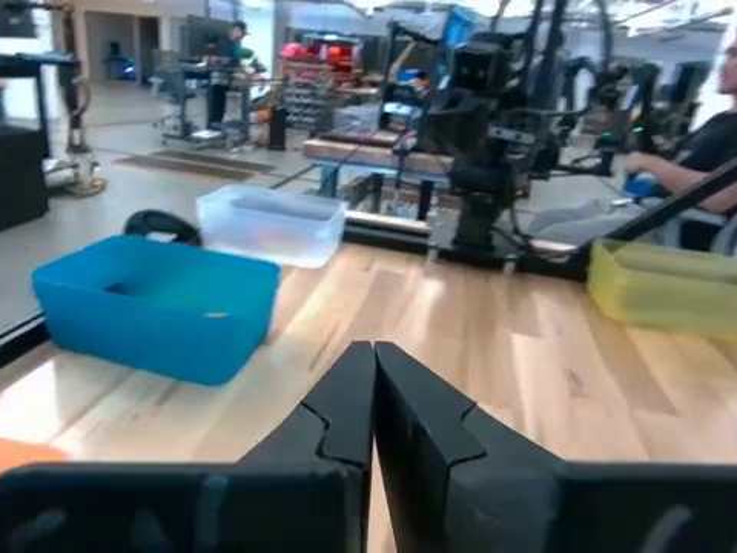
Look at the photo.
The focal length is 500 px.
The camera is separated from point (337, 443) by 6.2 centimeters.
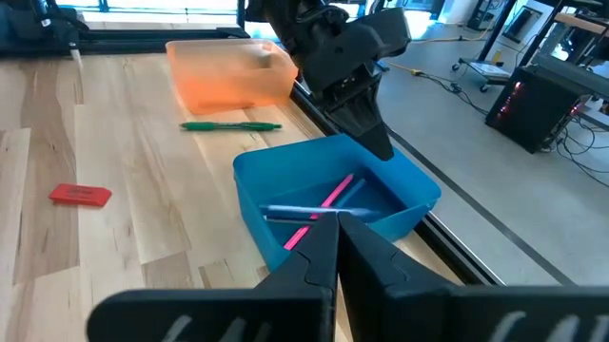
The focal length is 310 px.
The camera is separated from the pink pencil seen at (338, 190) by 37.7 centimeters.
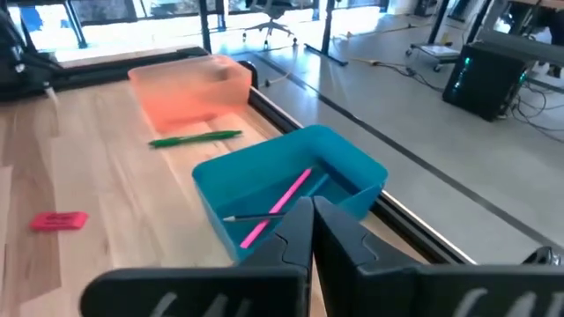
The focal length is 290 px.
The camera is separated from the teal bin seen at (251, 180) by 36.5 centimeters.
